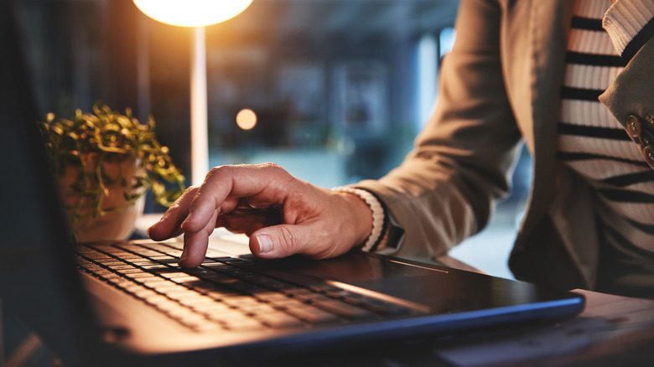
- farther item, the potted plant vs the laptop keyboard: potted plant
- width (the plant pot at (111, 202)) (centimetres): 8.8
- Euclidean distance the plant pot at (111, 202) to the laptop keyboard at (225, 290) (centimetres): 31.2
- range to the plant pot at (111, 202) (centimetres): 72.5
